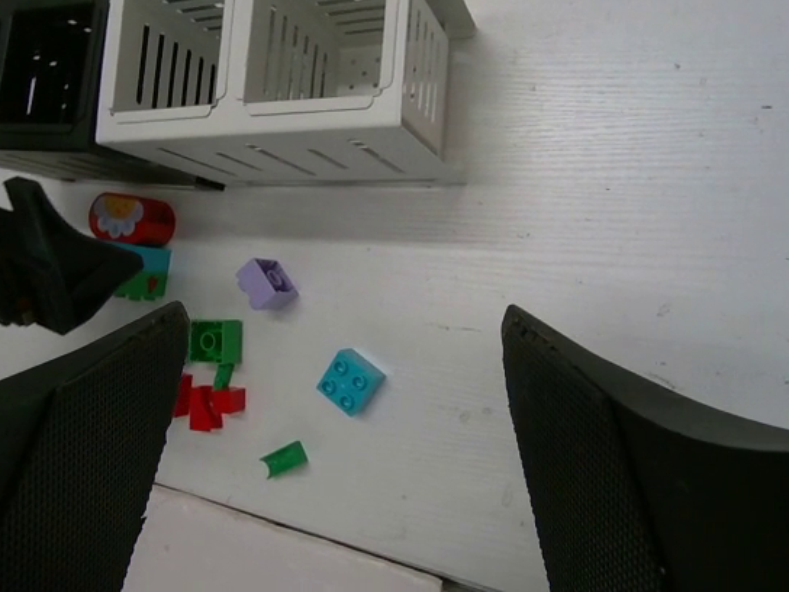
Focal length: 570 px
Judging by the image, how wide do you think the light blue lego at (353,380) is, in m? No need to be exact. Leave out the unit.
0.03

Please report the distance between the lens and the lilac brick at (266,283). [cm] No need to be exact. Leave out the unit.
39

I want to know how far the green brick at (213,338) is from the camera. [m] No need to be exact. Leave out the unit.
0.42

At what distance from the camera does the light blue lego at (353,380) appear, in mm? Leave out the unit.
371

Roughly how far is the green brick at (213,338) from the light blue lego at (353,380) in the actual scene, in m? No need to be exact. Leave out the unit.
0.12

